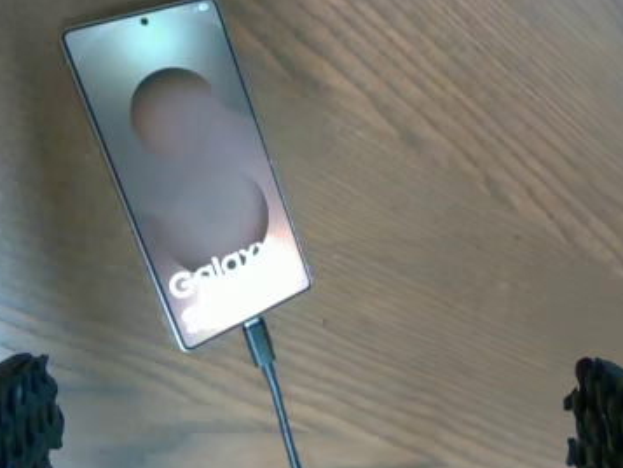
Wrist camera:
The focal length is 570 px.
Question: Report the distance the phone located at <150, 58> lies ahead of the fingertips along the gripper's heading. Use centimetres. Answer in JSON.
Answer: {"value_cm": 20}

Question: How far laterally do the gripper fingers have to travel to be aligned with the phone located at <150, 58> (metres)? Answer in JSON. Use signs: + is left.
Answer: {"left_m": 0.08}

